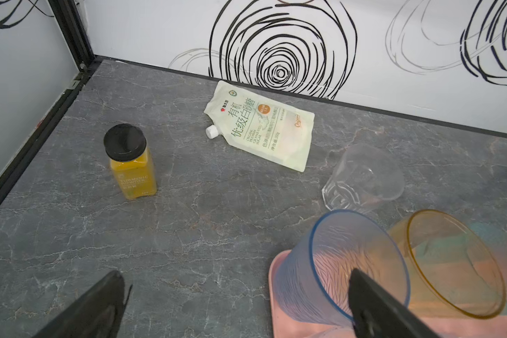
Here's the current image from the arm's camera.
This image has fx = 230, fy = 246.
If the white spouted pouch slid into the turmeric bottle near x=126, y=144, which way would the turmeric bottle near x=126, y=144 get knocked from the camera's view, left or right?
Left
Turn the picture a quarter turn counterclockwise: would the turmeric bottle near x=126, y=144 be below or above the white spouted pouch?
Below
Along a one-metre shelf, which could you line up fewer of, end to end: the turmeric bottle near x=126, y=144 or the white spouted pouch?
The white spouted pouch
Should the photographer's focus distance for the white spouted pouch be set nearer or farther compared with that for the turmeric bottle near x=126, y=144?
Farther
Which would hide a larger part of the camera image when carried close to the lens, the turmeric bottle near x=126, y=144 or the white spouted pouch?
The white spouted pouch
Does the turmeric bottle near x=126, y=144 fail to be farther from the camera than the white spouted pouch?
Yes
